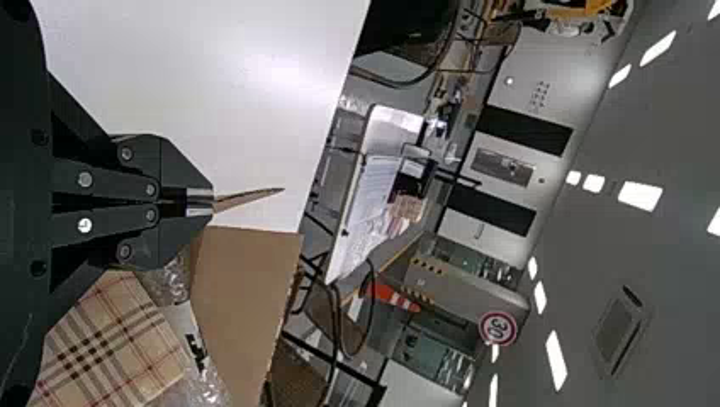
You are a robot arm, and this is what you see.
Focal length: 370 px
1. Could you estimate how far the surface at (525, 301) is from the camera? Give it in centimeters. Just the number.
802.4
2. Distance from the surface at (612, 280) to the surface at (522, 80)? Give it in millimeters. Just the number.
6104
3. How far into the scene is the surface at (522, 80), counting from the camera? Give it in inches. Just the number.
348.6
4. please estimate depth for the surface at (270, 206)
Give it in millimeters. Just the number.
520
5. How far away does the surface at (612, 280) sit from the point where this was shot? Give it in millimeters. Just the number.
4240
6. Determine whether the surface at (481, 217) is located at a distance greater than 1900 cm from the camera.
No.
